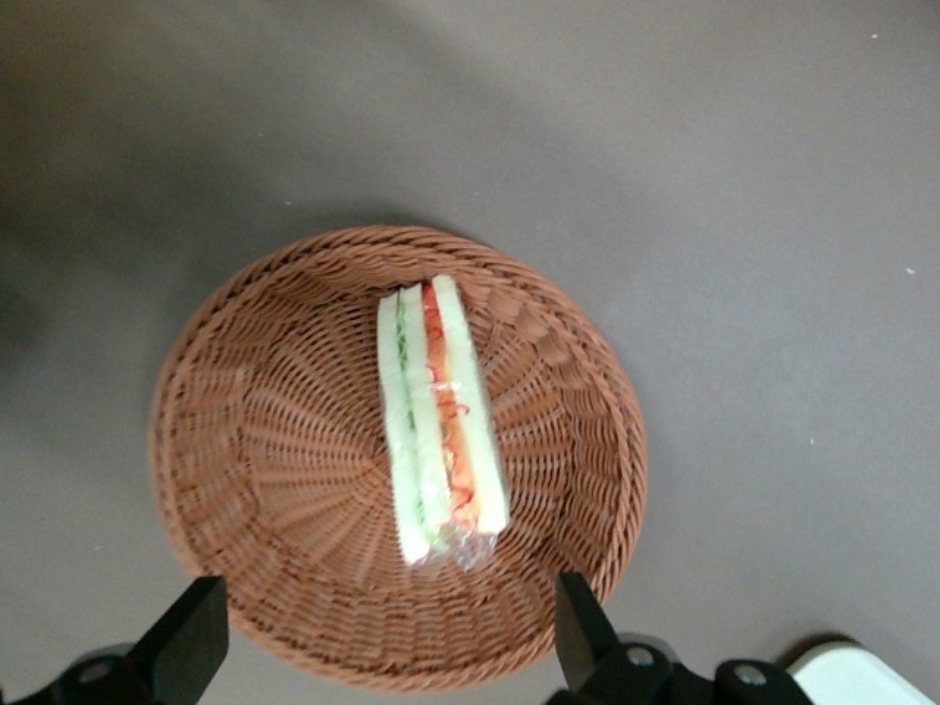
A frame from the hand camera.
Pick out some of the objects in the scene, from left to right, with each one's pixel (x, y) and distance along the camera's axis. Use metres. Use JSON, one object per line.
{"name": "brown wicker basket", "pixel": [270, 478], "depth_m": 0.380}
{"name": "wrapped sandwich", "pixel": [451, 497], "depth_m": 0.259}

